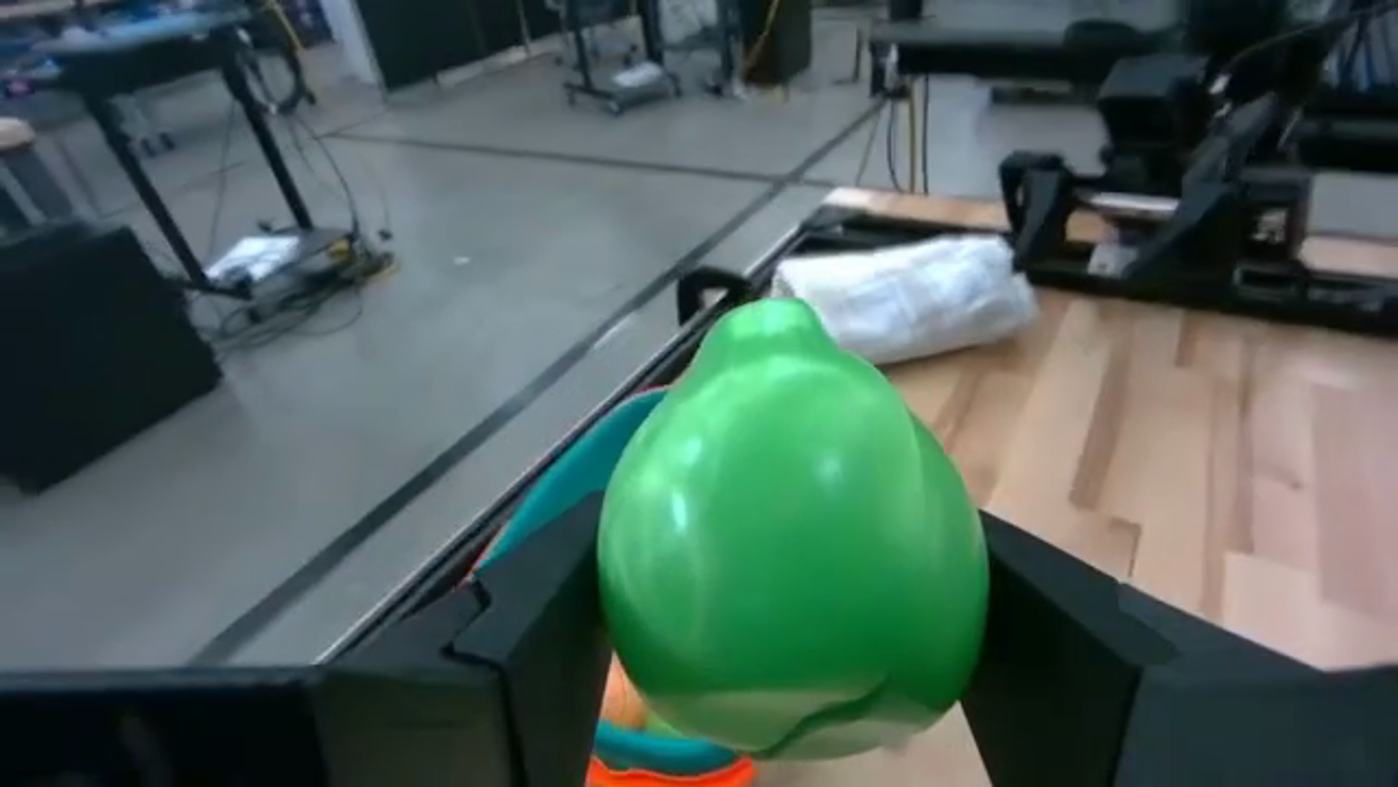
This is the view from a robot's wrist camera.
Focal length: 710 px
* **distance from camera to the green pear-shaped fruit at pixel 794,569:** 72 mm
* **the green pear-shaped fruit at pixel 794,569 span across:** 48 mm
